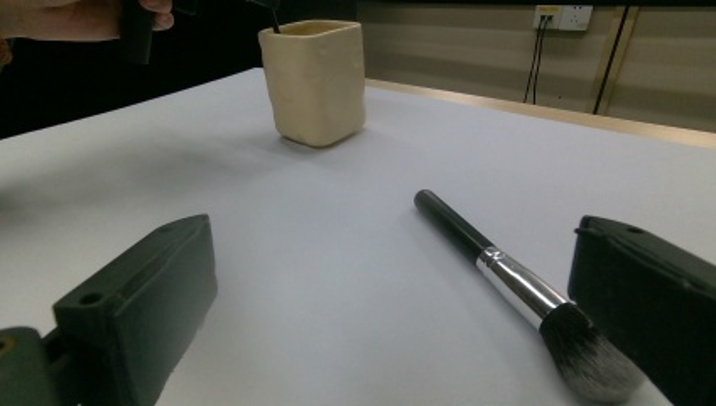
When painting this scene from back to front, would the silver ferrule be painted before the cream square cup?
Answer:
no
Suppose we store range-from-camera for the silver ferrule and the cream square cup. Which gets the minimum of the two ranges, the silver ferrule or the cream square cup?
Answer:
the silver ferrule
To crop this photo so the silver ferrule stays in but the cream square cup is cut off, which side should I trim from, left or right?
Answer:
left
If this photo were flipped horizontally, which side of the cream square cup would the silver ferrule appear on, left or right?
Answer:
left
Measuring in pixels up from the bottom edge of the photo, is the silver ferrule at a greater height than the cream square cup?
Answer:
no
